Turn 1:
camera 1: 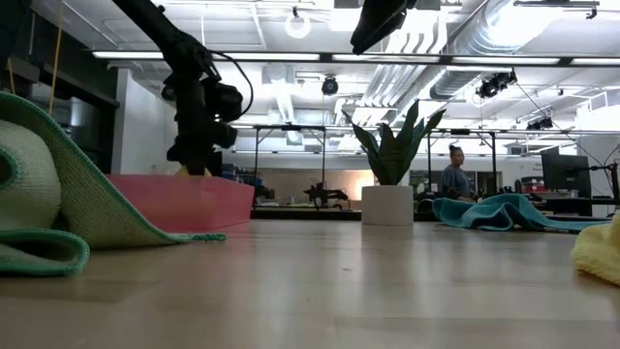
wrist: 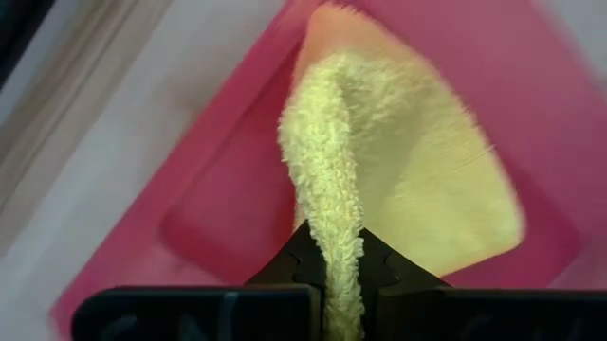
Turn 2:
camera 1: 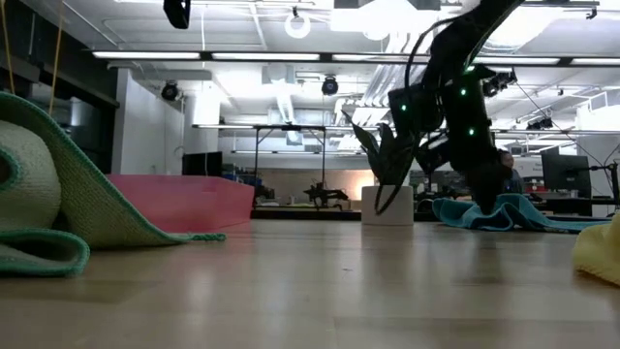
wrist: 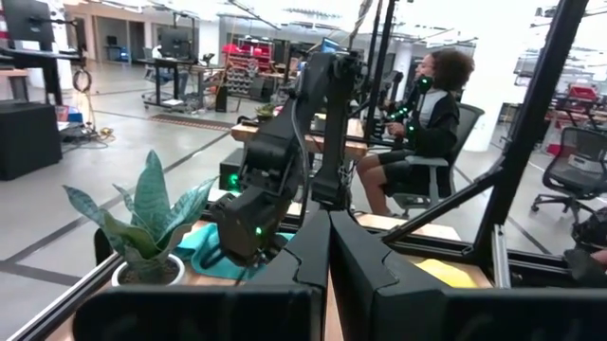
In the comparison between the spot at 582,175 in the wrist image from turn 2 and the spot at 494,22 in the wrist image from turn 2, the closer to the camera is the spot at 582,175 in the wrist image from turn 2.
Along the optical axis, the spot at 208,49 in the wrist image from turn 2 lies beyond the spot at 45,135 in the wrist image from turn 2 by 2.258 m.
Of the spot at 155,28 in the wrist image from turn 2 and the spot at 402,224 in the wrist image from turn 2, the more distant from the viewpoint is the spot at 155,28 in the wrist image from turn 2.
